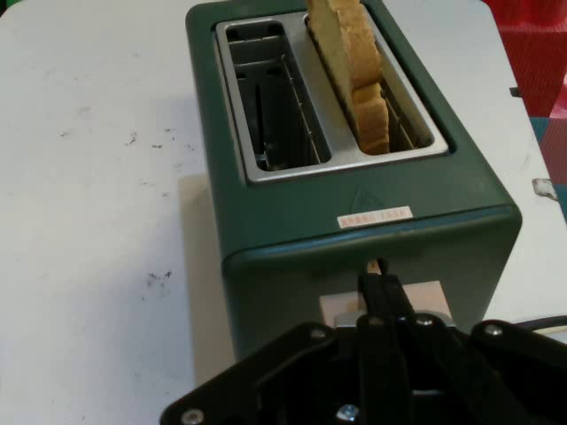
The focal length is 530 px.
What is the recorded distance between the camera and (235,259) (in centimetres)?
21.2

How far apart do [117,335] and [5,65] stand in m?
0.40

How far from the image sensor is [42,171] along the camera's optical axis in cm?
48.7

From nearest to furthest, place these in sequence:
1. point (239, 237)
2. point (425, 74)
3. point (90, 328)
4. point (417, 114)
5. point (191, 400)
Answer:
point (191, 400), point (239, 237), point (417, 114), point (425, 74), point (90, 328)

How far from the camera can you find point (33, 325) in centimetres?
38.1

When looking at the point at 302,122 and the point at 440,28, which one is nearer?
the point at 302,122

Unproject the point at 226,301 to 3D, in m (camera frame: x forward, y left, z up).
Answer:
(0.232, 0.025, -0.039)

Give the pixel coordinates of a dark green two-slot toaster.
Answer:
(354,221)

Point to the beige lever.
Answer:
(424, 297)

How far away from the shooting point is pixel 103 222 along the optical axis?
443 mm

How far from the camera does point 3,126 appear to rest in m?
0.53

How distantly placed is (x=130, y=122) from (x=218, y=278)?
21.4 cm

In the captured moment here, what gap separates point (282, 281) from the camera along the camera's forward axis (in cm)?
21.9

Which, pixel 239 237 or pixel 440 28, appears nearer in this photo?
pixel 239 237

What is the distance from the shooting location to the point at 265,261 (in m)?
0.21

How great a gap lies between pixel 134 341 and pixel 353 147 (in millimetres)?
217

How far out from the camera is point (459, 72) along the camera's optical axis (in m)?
0.56

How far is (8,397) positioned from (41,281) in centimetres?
9.0

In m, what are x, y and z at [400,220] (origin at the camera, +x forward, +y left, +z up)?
(0.218, -0.047, -0.004)
